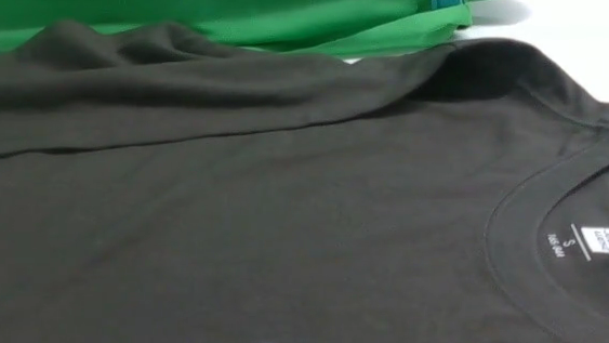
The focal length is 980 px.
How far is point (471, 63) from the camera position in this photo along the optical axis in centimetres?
59.9

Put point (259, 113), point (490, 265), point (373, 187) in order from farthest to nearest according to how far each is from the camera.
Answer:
point (259, 113) → point (373, 187) → point (490, 265)

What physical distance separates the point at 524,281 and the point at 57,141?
27.1cm

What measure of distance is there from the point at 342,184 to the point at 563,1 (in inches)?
12.39

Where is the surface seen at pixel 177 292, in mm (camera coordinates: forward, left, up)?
(428, 56, -54)

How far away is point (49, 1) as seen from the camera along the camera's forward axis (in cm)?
66.2

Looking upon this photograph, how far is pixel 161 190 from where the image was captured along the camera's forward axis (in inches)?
19.97

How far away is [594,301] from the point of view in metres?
0.421

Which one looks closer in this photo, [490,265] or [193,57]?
[490,265]

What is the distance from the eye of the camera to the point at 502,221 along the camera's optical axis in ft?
1.568

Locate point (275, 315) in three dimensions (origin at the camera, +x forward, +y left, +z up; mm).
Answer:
(413, 12, -61)

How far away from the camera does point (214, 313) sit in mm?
415

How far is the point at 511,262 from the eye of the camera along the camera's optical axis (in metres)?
0.446

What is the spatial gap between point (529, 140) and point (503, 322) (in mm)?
165

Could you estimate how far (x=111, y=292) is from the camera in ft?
1.407

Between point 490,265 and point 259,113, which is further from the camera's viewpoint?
point 259,113

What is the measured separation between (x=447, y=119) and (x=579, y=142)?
0.245ft

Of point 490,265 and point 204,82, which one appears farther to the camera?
point 204,82

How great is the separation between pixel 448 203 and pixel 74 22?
0.970ft

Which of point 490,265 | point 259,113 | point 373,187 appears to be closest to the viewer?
point 490,265

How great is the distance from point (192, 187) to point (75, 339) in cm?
13.0

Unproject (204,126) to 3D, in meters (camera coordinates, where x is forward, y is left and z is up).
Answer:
(0.567, 0.058, 0.026)

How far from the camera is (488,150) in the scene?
0.541m
